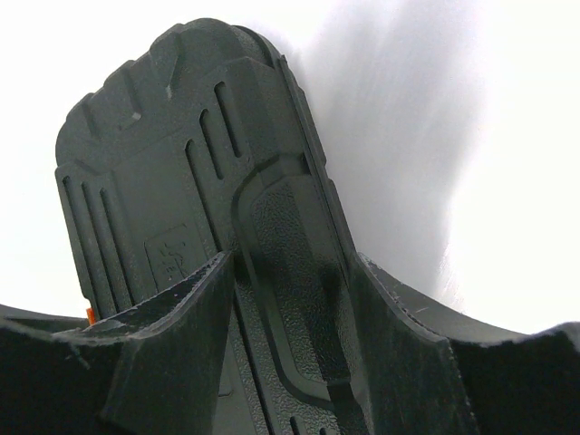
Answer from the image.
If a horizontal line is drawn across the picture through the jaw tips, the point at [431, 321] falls below it.
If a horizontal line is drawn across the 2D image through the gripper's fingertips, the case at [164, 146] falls above it.
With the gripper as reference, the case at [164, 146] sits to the left.
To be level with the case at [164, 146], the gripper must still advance 4.4 cm.
